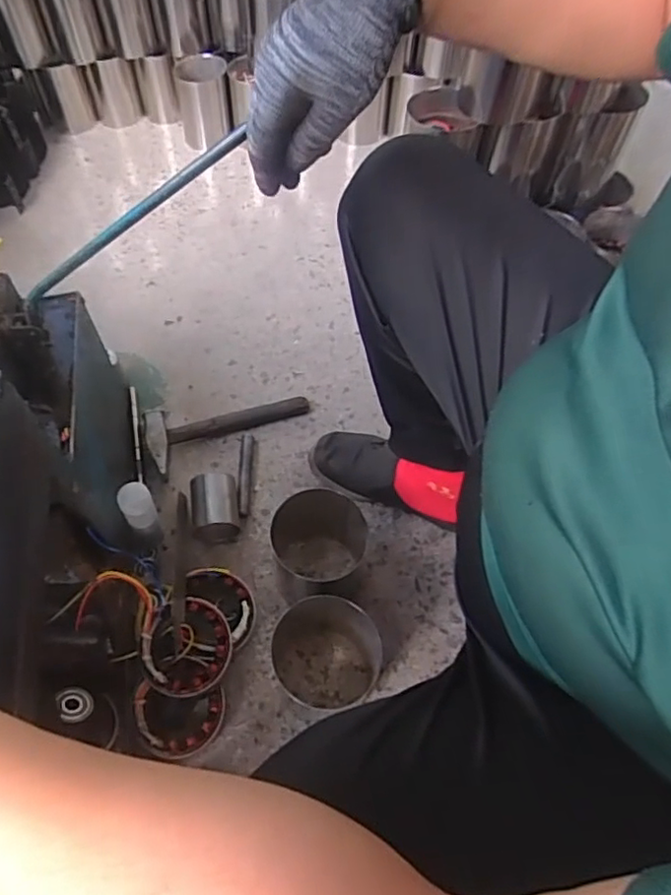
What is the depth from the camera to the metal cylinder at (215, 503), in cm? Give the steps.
Opposite edges: (215, 472), (215, 543)
True size parallel to the image plane ≈ 10.7 cm
Size in pixels = 543 − 472 = 71 px
Focal length ≈ 590 px
Distance = focal length × true size ÷ size in pixels = 590 × 10.7 ÷ 71 = 88.9 cm
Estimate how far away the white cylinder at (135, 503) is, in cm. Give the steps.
Opposite edges: (128, 482), (147, 531)
True size parallel to the image plane ≈ 7.4 cm
Size in pixels = √((147 − 128)² + (531 − 482)²) = 53 px
Distance = focal length × true size ÷ size in pixels = 590 × 7.4 ÷ 53 = 82.4 cm
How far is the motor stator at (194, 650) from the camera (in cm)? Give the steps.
Opposite edges: (188, 597), (187, 699)
True size parallel to the image plane ≈ 12.9 cm
Size in pixels = √((188 − 187)² + (699 − 597)²) = 102 px
Distance = focal length × true size ÷ size in pixels = 590 × 12.9 ÷ 102 = 74.6 cm
